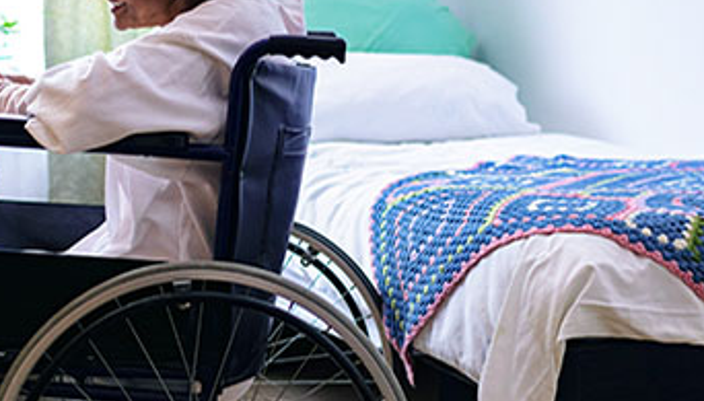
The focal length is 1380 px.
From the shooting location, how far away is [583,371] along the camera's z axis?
1745mm

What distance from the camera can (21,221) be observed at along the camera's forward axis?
200 cm

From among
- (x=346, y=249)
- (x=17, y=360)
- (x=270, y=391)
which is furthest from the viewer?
(x=270, y=391)

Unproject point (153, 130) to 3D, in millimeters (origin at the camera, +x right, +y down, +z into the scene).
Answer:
(-227, -80, 1578)

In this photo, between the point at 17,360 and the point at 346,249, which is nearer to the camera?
the point at 17,360

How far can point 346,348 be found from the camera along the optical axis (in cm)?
163

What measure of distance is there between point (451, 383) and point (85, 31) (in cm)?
175

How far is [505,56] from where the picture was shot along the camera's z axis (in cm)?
386

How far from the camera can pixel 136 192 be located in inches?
70.8

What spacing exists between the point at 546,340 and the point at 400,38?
6.44ft

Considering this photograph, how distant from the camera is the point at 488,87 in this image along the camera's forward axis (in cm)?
334

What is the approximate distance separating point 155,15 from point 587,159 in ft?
3.89

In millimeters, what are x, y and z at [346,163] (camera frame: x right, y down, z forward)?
(-11, -75, 2810)

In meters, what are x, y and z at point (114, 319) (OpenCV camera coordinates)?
(-0.27, 0.13, 1.55)

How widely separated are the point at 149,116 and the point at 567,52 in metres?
2.13

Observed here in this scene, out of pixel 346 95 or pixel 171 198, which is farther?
pixel 346 95

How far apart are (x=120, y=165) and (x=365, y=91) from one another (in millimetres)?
1406

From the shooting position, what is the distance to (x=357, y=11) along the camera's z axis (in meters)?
3.56

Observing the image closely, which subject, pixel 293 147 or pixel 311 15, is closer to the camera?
pixel 293 147

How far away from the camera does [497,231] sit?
76.9 inches

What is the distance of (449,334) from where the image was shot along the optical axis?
200 cm

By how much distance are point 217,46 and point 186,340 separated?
0.35 metres

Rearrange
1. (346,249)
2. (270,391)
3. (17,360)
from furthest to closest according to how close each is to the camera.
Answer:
(270,391)
(346,249)
(17,360)
